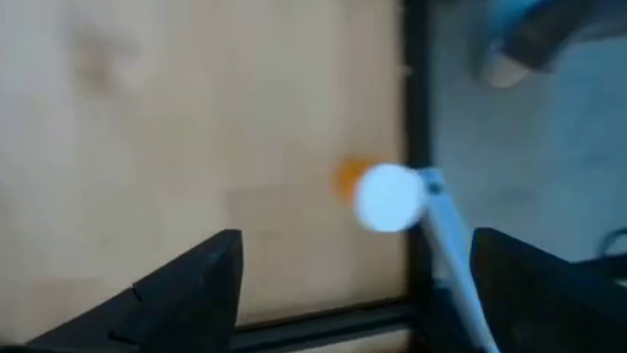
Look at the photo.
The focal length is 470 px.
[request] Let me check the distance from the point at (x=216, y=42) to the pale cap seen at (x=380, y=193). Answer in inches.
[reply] Straight line: 6.0 inches.
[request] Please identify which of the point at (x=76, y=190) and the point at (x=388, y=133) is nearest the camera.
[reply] The point at (x=76, y=190) is closer to the camera.
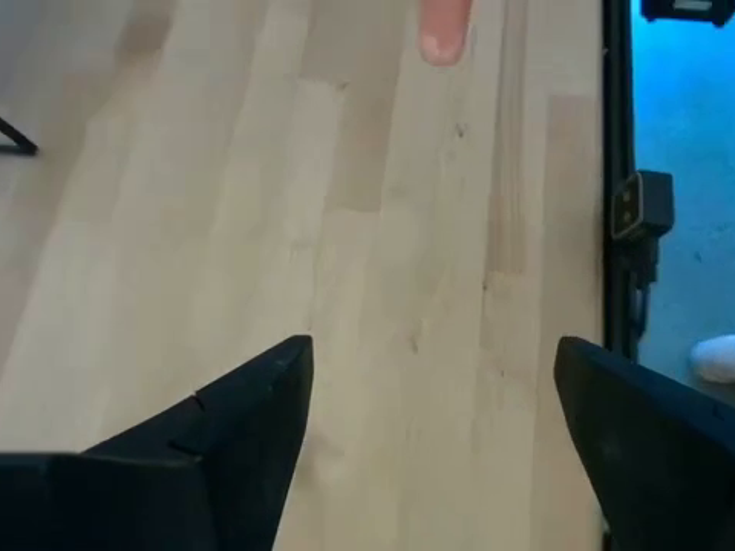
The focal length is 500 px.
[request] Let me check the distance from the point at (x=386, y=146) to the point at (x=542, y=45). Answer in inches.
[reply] Straight line: 7.5 inches.
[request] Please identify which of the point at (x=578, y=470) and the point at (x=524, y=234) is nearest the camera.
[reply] The point at (x=578, y=470) is closer to the camera.
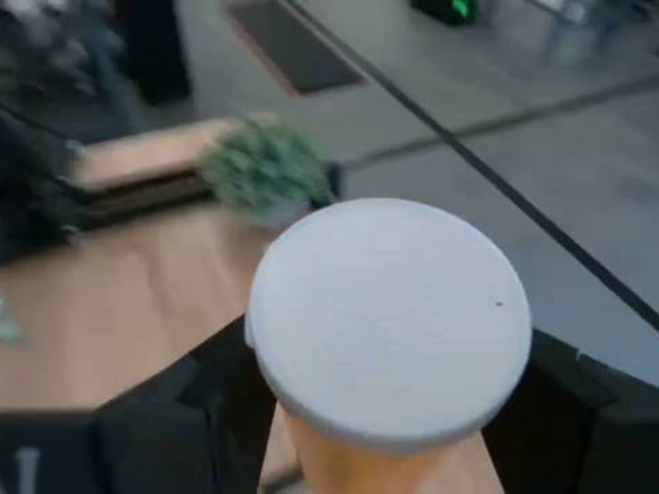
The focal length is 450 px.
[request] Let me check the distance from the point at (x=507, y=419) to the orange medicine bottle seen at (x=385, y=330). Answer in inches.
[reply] Straight line: 1.2 inches.
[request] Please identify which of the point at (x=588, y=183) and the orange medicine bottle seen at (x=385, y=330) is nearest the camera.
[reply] The orange medicine bottle seen at (x=385, y=330) is closer to the camera.
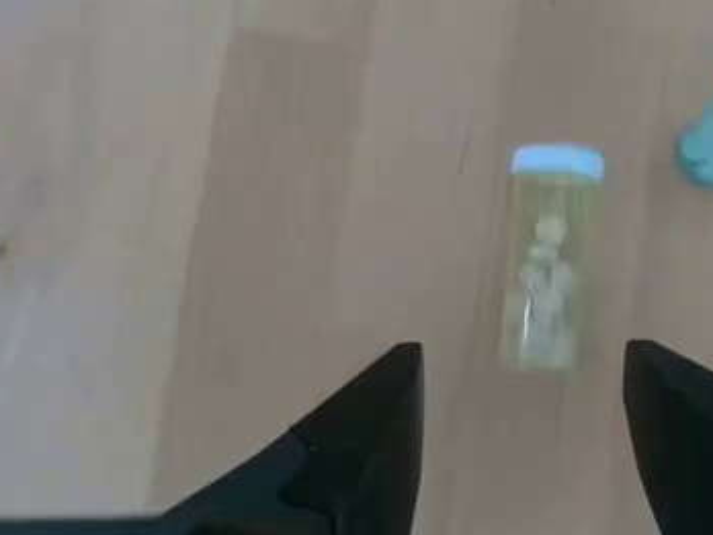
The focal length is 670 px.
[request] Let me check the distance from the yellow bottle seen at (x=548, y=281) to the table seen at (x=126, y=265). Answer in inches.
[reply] Straight line: 5.4 inches.
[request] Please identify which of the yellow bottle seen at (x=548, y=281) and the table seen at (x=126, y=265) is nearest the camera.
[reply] The yellow bottle is closer to the camera.
